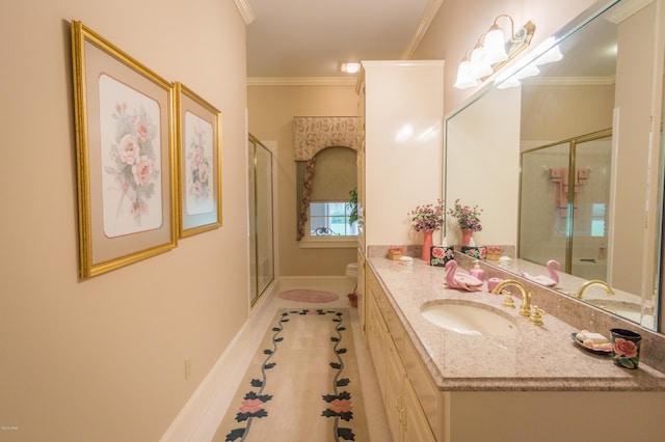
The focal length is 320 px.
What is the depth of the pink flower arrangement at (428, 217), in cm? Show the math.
Edges: (408, 214), (444, 214)
Actual size ~ 28.4 cm
Size in the image = 444 - 408 = 36 px
Depth = focal length * actual size / size in the image = 320 * 28.4 / 36 = 252.4 cm
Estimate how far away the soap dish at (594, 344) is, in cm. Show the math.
Edges: (571, 337), (612, 346)
Actual size ~ 12.8 cm
Size in the image = sqrt((612 - 571)**2 + (346 - 337)**2) = 42 px
Depth = focal length * actual size / size in the image = 320 * 12.8 / 42 = 97.5 cm
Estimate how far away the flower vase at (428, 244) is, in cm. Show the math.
Edges: (428, 230), (426, 262)
Actual size ~ 25.2 cm
Size in the image = sqrt((428 - 426)**2 + (262 - 230)**2) = 32 px
Depth = focal length * actual size / size in the image = 320 * 25.2 / 32 = 252.0 cm
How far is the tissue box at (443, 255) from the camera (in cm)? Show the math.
Edges: (430, 256), (454, 256)
Actual size ~ 17.4 cm
Size in the image = 454 - 430 = 24 px
Depth = focal length * actual size / size in the image = 320 * 17.4 / 24 = 232.0 cm
